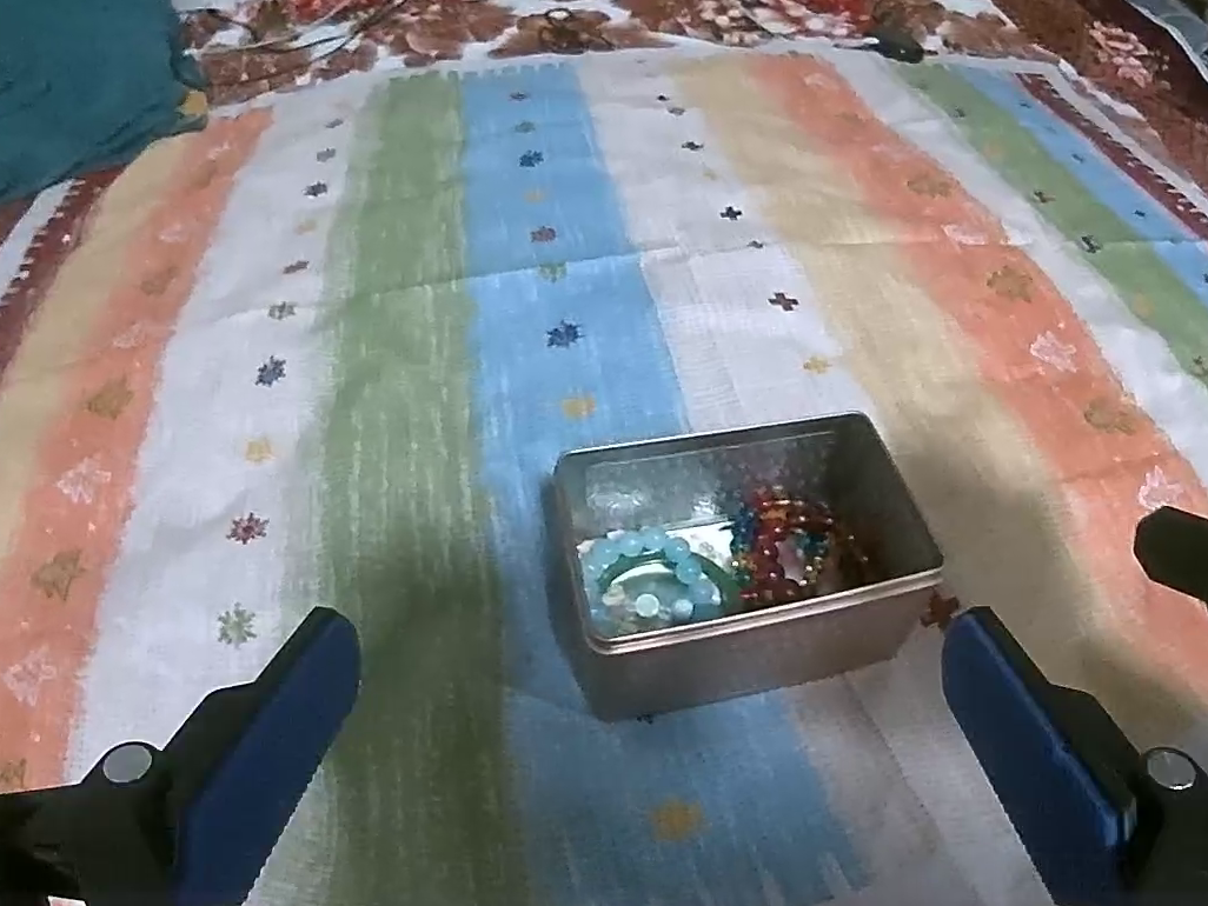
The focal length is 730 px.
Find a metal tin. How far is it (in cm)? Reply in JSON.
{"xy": [672, 481], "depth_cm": 32.6}
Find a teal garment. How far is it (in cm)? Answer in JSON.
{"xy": [78, 72], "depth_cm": 61.4}
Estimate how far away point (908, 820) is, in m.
0.231
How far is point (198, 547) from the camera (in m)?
0.321
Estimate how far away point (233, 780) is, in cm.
7.0
